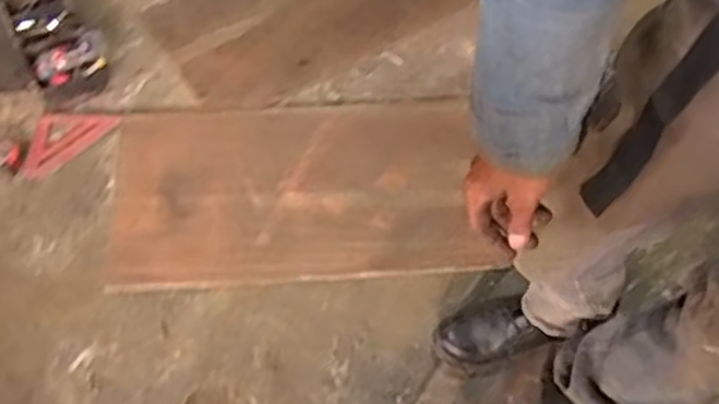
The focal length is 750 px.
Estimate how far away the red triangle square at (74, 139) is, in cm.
155.0
